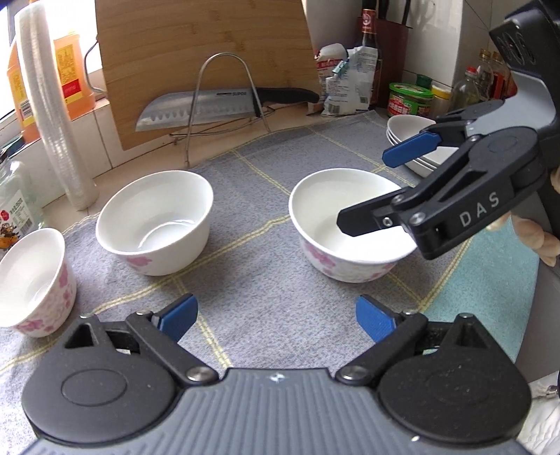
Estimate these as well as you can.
Question: Less than 11 cm between the lens and the surface at (451, 120)? Reply YES or NO.
Answer: NO

Question: Less than 70 cm between the lens and the surface at (279, 86)? Reply YES or NO.
Answer: YES

Question: Less than 21 cm between the lens and the surface at (63, 207)? Reply YES or NO.
Answer: NO

Question: Less than 18 cm between the lens and the surface at (132, 191)? Reply YES or NO.
Answer: NO

Question: Less than 3 cm between the lens and the surface at (447, 341)? Reply YES or NO.
Answer: NO

Question: Less than 80 cm between the lens and the surface at (358, 168)? Reply YES or NO.
Answer: YES

Question: Say how far the surface at (63, 207) is from the surface at (451, 120). Measure in cm.
Answer: Approx. 49.7 cm

Question: Camera distance of the surface at (179, 217)? Measure in cm.
Answer: Approx. 25.7 cm

